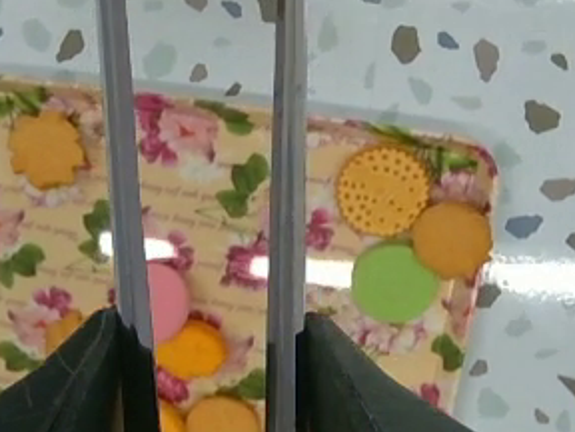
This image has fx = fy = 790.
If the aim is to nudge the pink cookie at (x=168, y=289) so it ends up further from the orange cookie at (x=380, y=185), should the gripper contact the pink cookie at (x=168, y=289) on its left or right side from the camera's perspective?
right
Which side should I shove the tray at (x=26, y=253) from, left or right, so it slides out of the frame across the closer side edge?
right
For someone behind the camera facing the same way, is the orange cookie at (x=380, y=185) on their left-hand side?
no
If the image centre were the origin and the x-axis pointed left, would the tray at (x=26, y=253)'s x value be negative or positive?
positive
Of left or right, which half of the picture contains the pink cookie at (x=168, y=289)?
left
